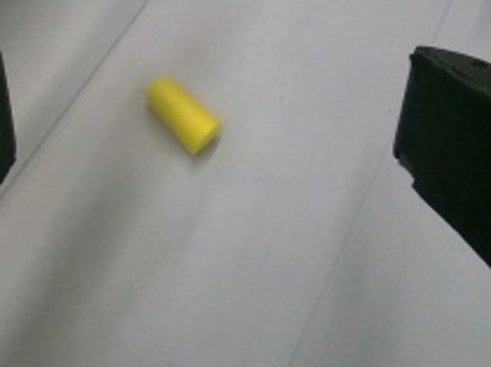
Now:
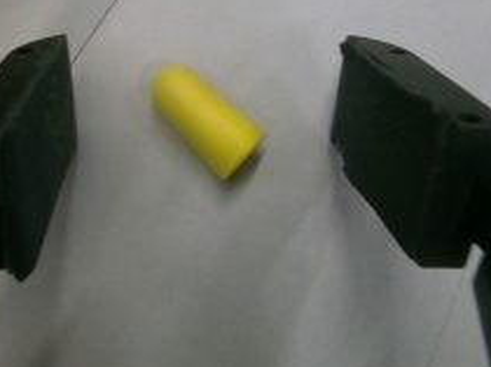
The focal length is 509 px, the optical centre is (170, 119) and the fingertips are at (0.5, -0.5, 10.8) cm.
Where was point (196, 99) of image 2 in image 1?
[175, 99]
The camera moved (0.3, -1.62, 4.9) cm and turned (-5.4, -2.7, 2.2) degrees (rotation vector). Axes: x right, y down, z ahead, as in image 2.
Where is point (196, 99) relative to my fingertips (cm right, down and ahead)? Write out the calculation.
Match in image 1: (175, 99)
Lens distortion: small
Corrected for the turn = (175, 99) rotated by (5.4, 2.7, -2.2) degrees = (197, 50)
Parallax in y = 50 − 99 = -49 px
Pixels from centre = 50 − 119 = -69 px
Depth = (focal length × move down − pixels from centre × move ahead) / parallax = (509 × (-1.62) − (-69) × 4.9) / (-49) = (-824.58 − (-338.1)) / (-49) = -486.48 / (-49) = 9.9 cm
Right of the camera = (x − centre x) × depth / focal length = (196 − 170) × 9.9 / 509 = 0.5 cm
Down from the camera = (y − centre y) × depth / focal length = (99 − 119) × 9.9 / 509 = -0.4 cm
From the fingertips = (right, down, depth) − fingertips = (0.5, -0.4, 9.9) − (0.5, -0.5, 10.8) = (0.0, 0.1, -0.9) cm
If I closed now, would that point be between the fingertips? yes
